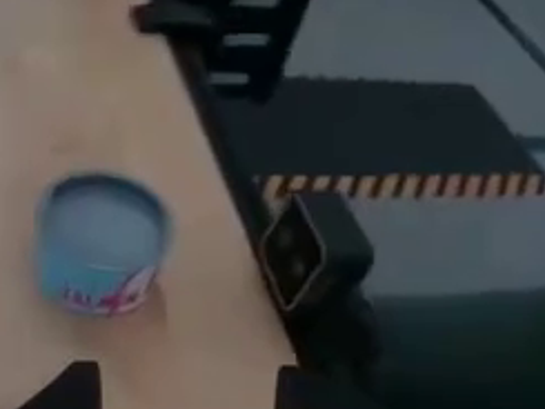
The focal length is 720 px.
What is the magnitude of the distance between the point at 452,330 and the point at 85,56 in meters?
0.43

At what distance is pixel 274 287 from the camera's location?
36.2 centimetres

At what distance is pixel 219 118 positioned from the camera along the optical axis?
0.47 m

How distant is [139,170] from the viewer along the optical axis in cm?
41.0

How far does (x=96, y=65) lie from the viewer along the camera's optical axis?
18.56 inches

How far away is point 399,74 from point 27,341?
2.41m

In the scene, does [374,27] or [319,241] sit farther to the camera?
[374,27]

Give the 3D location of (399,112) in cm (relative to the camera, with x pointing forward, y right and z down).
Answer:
(236.3, 37.4, -27.6)

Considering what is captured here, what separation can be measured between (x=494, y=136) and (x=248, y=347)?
2218 mm

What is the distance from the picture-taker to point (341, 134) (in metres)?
2.17

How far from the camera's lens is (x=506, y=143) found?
7.942 feet

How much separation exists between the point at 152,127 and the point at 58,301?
0.15 meters

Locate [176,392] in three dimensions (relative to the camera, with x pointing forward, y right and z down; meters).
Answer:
(0.311, -0.042, 0.083)

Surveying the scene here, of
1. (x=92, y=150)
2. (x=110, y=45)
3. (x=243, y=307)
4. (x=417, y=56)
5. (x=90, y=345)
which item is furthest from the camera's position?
(x=417, y=56)

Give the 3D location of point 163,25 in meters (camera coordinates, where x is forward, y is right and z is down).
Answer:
(0.523, -0.079, -0.127)

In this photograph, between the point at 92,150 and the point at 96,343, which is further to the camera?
the point at 92,150

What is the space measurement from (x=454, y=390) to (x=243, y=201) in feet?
1.13

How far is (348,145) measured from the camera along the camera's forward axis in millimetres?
2142

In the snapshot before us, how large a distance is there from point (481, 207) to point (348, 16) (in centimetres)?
99.2

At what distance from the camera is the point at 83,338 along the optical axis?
314 millimetres

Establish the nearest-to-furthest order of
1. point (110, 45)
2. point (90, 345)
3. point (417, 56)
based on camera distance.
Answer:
point (90, 345), point (110, 45), point (417, 56)

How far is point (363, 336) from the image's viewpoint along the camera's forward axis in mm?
327

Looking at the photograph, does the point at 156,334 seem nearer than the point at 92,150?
Yes
